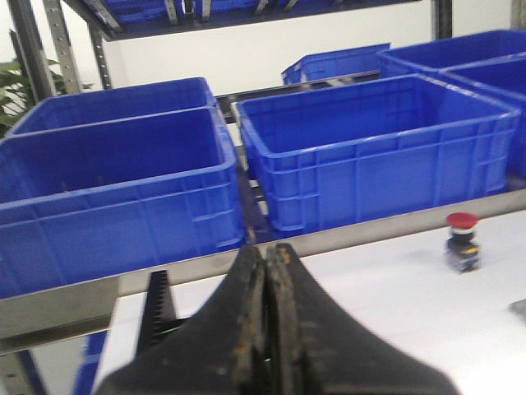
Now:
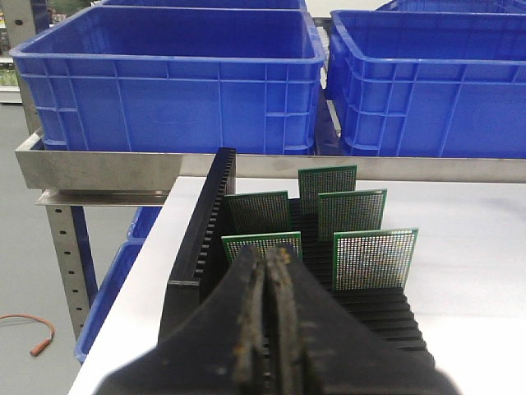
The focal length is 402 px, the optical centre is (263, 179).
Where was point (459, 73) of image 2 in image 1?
[352, 151]
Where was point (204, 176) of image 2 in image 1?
[145, 291]
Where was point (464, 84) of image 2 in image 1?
[360, 159]
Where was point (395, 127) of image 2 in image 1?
[313, 205]
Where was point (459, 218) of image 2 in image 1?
[385, 281]
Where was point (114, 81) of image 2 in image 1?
[35, 223]
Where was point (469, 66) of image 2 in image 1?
[359, 145]
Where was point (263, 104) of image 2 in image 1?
[187, 211]
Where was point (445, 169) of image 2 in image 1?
[366, 231]
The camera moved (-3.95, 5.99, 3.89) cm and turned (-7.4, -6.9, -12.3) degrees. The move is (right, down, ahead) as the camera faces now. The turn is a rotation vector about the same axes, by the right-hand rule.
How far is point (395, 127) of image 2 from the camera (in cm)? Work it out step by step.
Same point in image 1: (313, 205)
Lens distortion: small
Without the rotation = (313, 205) rotated by (7.4, 6.9, 12.3) degrees = (361, 169)
Disparity in y = 169 − 127 = 42 px
Pixels from centre = 169 − 179 = -10 px
Depth = (focal length × move down − pixels from centre × move ahead) ÷ disparity = (402 × 5.99 − (-10) × 3.89) ÷ 42 = (2407.98 − (-38.9)) ÷ 42 = 2446.88 ÷ 42 = 58.3 cm
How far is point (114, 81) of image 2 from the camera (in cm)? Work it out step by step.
Same point in image 1: (35, 223)
Lens distortion: small
Without the rotation = (35, 223) rotated by (7.4, 6.9, 12.3) degrees = (96, 128)
Disparity in y = 128 − 81 = 47 px
Pixels from centre = 128 − 179 = -51 px
Depth = (focal length × move down − pixels from centre × move ahead) ÷ disparity = (402 × 5.99 − (-51) × 3.89) ÷ 47 = (2407.98 − (-198.39)) ÷ 47 = 2606.37 ÷ 47 = 55.5 cm
